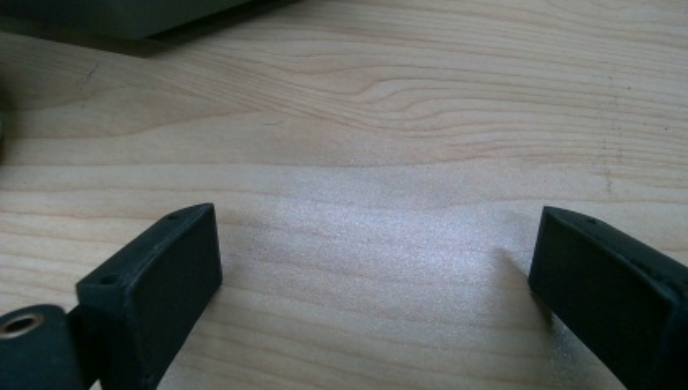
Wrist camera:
Camera distance of the spot at pixel (601, 309)?
Answer:
That's 2.9 in.
Depth to the spot at pixel (406, 106), please.
Answer:
6.3 in, roughly.
Which sits closer to the camera, the spot at pixel (286, 49) or the spot at pixel (391, 278), in this frame?
Answer:
The spot at pixel (391, 278) is closer to the camera.
What's the distance to the spot at pixel (645, 60) from the camera position?
Answer:
6.8 in.
